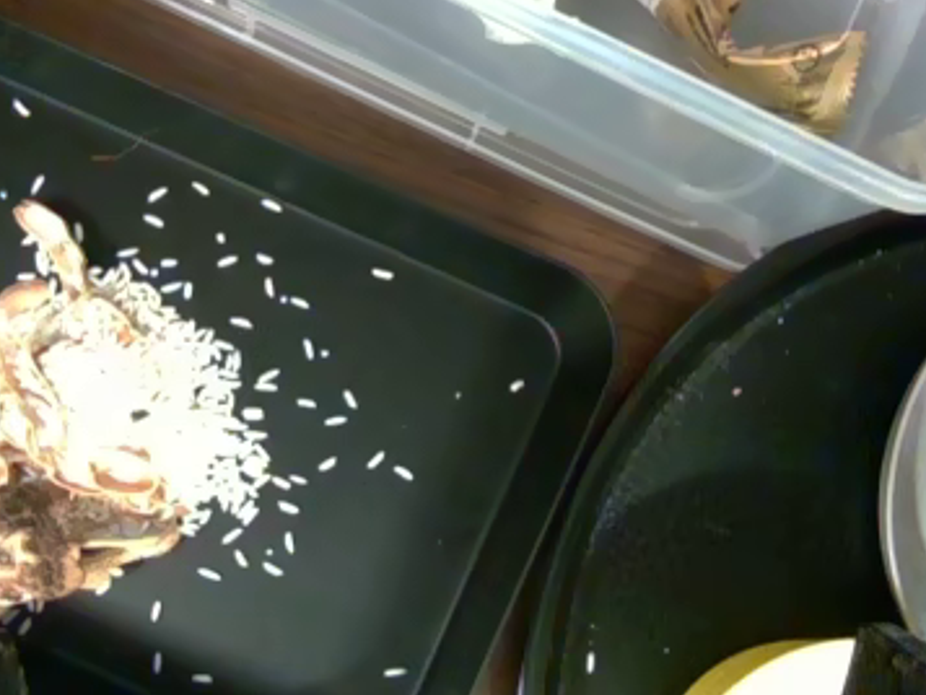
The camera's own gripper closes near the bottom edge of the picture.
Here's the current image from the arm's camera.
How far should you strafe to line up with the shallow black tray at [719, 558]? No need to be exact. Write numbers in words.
right by nine centimetres
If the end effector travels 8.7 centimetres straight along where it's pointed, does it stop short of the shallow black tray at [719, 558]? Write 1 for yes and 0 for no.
1
